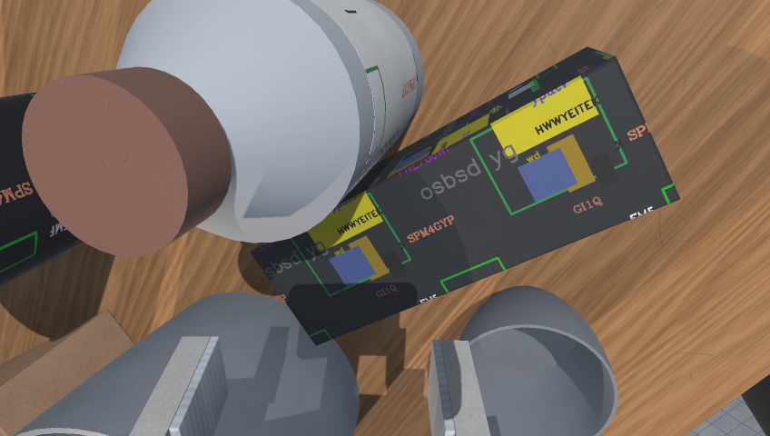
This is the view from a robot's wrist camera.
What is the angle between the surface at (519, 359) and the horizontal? 0 degrees
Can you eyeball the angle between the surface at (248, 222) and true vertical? 35 degrees
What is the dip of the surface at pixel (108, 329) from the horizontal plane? 90 degrees
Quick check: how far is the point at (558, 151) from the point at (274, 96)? 8.4 cm
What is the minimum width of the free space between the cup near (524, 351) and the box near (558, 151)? 2.1 cm
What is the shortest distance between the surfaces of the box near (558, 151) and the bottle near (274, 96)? 0.4 cm
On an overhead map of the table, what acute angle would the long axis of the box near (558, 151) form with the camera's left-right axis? 32 degrees
